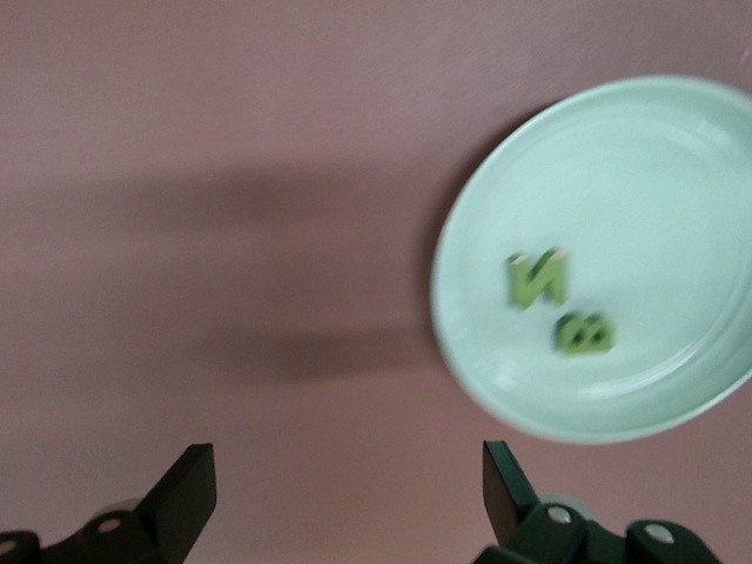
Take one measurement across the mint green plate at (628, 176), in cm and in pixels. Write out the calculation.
Actual span ~ 19.5 cm
Opposite edges: (591, 89), (591, 442)
Apparent span = 442 - 89 = 353 px
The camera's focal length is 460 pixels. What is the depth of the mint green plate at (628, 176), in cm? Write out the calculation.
Depth = focal length * actual span / apparent span = 460 * 19.5 / 353 = 25.4 cm
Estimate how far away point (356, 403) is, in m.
0.290
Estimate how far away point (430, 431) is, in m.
0.298
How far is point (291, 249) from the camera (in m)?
0.258
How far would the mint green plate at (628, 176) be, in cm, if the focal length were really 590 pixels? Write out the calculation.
Depth = focal length * actual span / apparent span = 590 * 19.5 / 353 = 32.6 cm
